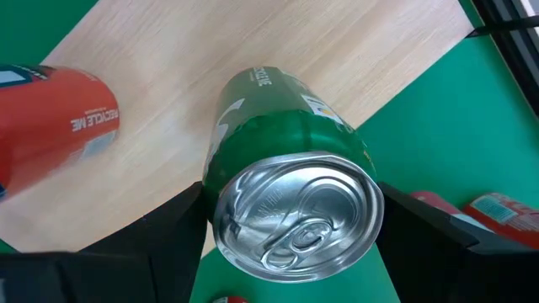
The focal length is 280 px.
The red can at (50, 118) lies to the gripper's left.
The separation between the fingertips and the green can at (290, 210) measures 23 millimetres.
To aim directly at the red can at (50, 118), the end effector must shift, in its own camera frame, up.
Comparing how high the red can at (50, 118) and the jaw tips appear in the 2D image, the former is higher.
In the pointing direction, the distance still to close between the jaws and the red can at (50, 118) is 33 millimetres.
